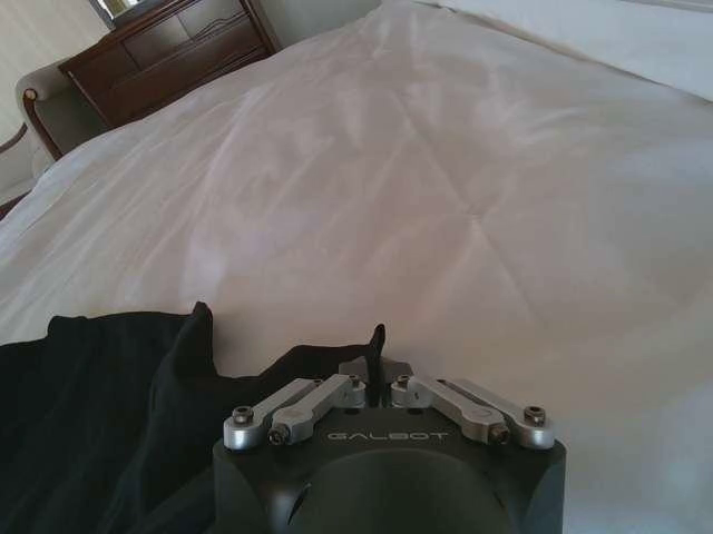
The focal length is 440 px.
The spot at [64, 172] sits 40.8 in from the camera.
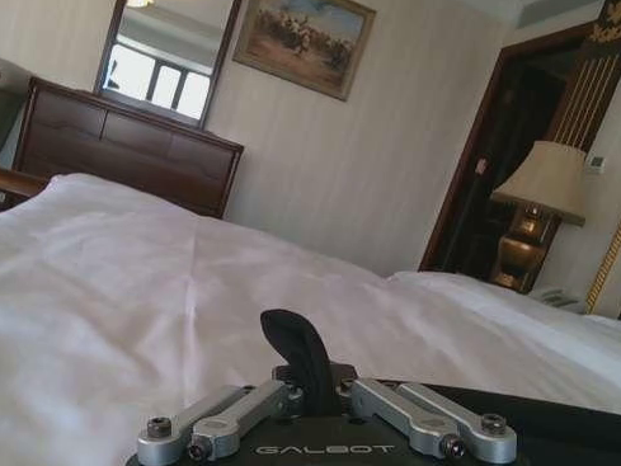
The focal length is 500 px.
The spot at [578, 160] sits 92.3 in from the camera.
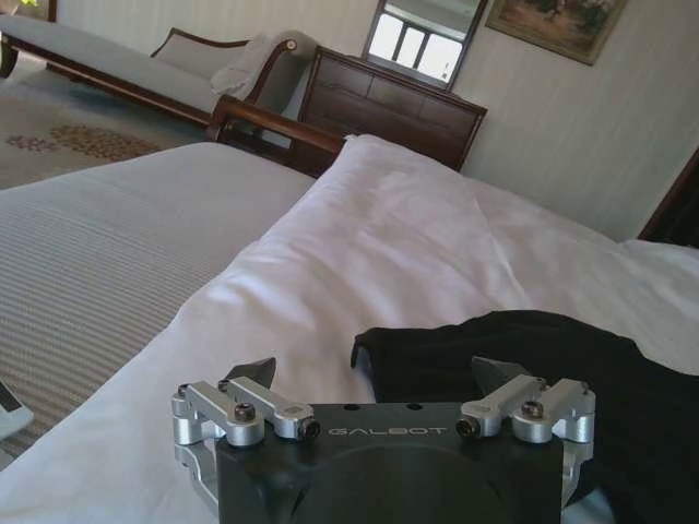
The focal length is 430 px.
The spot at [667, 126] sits 120.5 in from the camera.
